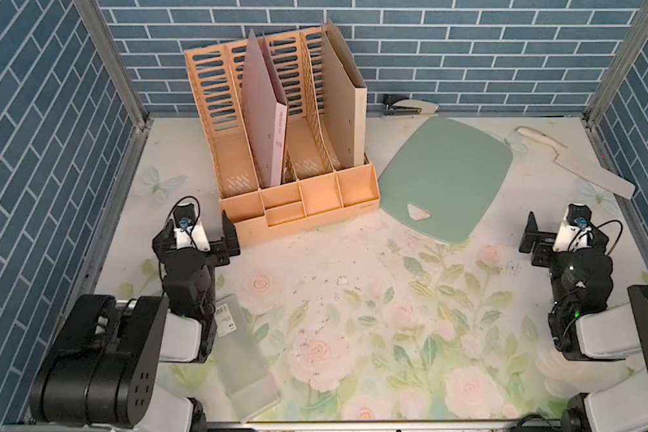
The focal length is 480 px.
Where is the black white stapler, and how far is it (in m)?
(392, 103), 1.223 m
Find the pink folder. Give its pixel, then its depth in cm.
(267, 136), 92.1 cm
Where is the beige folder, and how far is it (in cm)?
(345, 116), 97.4 cm
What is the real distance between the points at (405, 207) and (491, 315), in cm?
28.4
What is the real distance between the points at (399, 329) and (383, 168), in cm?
37.7
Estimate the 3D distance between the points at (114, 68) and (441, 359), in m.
0.96
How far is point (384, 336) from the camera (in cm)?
87.7
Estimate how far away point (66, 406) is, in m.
0.44
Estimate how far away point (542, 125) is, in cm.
123.3
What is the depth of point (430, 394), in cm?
81.5
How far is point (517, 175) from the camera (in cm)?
112.4
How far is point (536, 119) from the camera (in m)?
1.26
